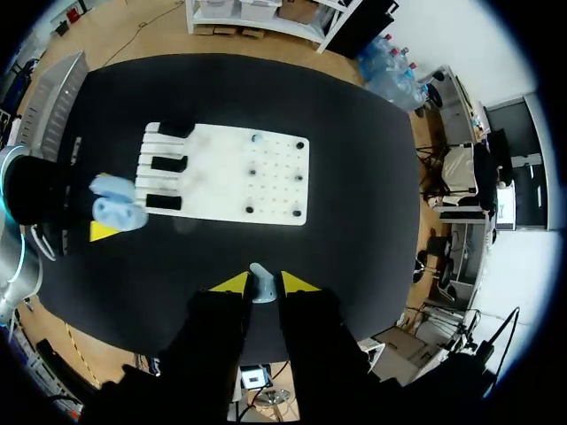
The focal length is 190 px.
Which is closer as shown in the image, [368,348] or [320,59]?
[368,348]

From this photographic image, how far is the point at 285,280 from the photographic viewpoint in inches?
3.70

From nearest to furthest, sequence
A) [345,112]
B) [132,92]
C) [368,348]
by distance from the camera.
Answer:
[132,92] < [345,112] < [368,348]

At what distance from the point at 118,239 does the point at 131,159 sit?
0.471 ft

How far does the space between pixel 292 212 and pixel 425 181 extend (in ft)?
6.92

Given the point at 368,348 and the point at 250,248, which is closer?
the point at 250,248

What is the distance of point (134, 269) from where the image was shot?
0.25 metres

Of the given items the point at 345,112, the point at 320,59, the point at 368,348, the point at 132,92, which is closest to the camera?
the point at 132,92

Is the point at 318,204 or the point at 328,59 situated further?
the point at 328,59

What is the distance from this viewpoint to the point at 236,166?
0.968 feet

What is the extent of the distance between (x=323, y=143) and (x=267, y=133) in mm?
112

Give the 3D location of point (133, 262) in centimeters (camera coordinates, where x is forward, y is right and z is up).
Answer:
(25.3, -24.5, -9.9)

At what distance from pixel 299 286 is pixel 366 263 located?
348 mm

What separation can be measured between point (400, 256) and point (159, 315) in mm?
569

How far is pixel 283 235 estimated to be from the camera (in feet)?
1.05

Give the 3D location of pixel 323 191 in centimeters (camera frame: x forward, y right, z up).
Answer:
(33.9, 9.6, 2.8)

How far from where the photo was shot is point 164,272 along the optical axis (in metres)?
0.27

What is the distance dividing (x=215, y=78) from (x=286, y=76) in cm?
14.7

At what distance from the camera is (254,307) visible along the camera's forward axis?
307 mm

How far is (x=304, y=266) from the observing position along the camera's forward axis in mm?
329

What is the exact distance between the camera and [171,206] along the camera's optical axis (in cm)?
24.8

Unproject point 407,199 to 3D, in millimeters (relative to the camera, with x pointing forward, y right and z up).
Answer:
(406, 359, 18)

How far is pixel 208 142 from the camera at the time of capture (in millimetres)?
284
